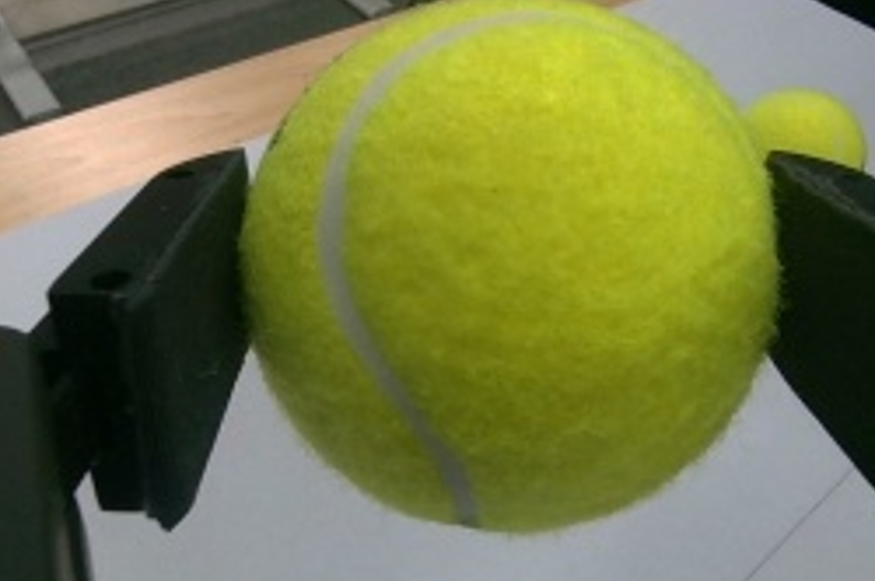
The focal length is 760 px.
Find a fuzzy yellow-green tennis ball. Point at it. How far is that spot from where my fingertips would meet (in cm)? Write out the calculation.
Where the fingertips would meet: pixel (488, 236), depth: about 10.8 cm
Fuzzy yellow-green tennis ball: pixel (512, 274), depth: about 8.0 cm
Forward = object depth - fingertip depth = 8.0 - 10.8 = -2.8 cm
Right of the fingertips: about 0.1 cm
Down from the fingertips: about 0.5 cm
Total distance = sqrt(forward^2 + right^2 + down^2) = sqrt((-2.8)^2 + 0.1^2 + 0.5^2) = 2.8 cm
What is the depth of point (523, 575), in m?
0.248
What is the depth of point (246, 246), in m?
0.098
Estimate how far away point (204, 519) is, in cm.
25.2
